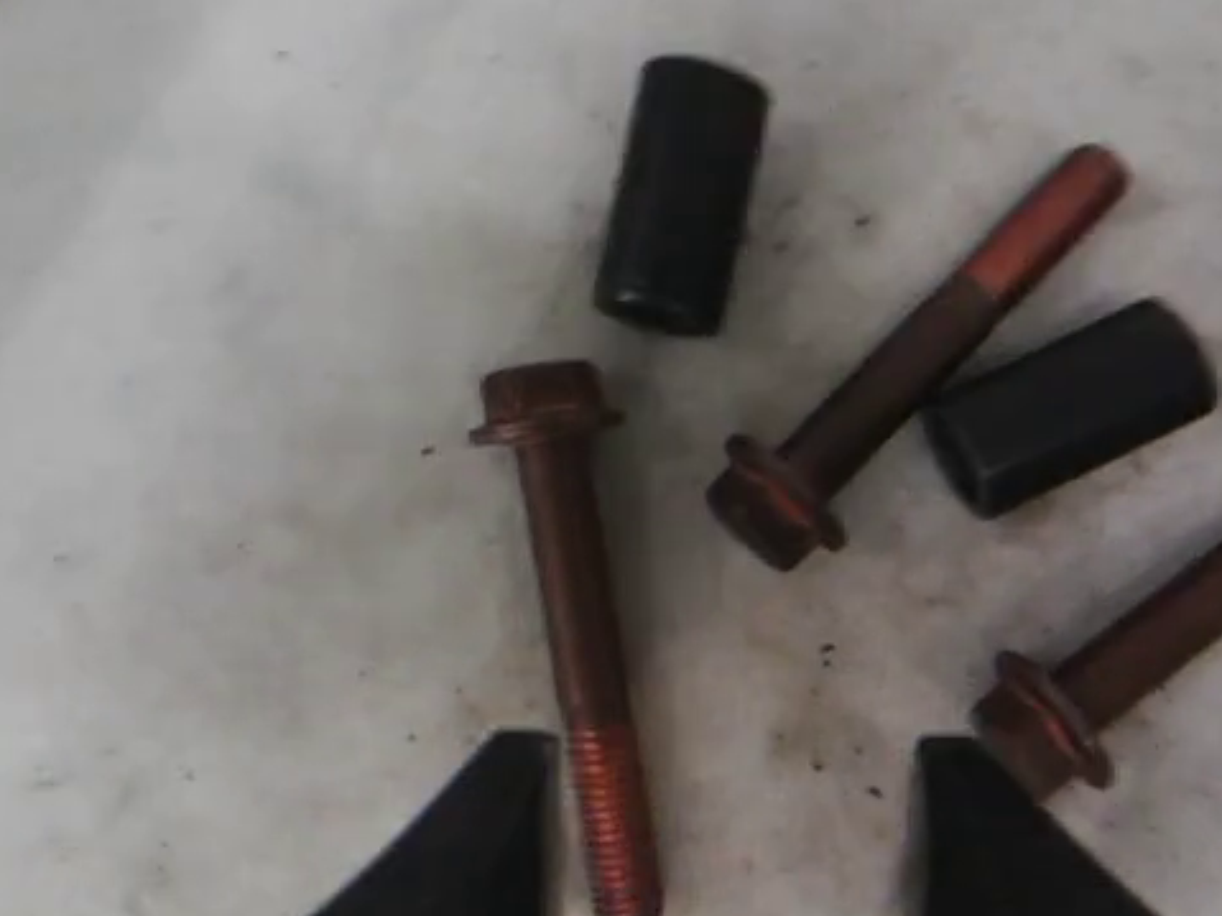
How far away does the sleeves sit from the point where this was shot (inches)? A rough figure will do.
6
